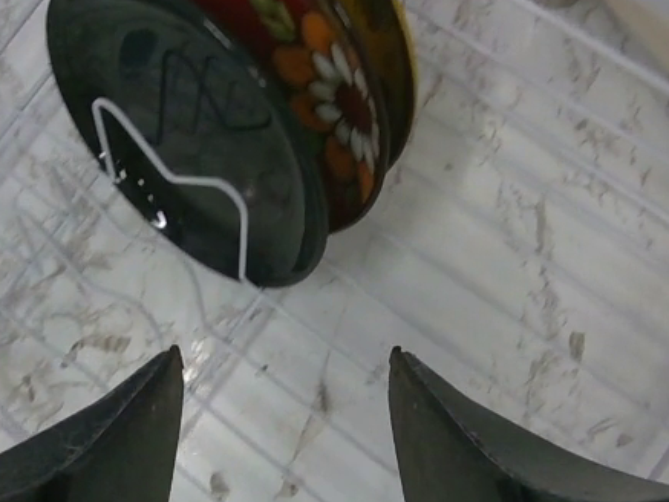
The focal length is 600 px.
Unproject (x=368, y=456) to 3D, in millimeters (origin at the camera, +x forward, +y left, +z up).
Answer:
(292, -17, -102)

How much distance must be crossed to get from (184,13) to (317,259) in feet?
0.343

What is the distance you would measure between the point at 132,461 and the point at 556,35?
0.313 metres

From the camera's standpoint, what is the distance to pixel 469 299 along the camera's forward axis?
304mm

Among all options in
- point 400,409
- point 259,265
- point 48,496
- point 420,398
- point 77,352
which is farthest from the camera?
point 77,352

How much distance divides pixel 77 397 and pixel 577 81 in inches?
12.22

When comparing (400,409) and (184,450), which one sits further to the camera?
(184,450)

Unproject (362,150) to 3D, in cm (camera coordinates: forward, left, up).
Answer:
(23.1, -1.0, 3.8)

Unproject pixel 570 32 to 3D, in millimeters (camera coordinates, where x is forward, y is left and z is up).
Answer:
(325, -122, 113)

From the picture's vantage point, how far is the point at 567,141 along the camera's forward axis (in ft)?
1.039

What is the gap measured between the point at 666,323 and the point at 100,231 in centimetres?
29.4

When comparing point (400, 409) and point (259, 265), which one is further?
point (259, 265)

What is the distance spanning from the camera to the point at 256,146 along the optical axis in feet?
0.708

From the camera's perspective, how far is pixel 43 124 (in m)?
0.337

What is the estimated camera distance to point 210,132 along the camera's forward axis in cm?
22.5

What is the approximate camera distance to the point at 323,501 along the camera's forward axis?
11.36 inches

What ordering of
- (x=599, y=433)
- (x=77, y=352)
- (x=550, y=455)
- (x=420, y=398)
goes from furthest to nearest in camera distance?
(x=77, y=352) → (x=599, y=433) → (x=420, y=398) → (x=550, y=455)

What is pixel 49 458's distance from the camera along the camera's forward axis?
80 mm

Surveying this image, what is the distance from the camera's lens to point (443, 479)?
0.097 metres

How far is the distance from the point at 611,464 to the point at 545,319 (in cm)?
7.4

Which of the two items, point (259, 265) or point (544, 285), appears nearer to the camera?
point (259, 265)

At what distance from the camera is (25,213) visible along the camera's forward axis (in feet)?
1.075

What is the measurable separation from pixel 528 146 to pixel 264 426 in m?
0.197
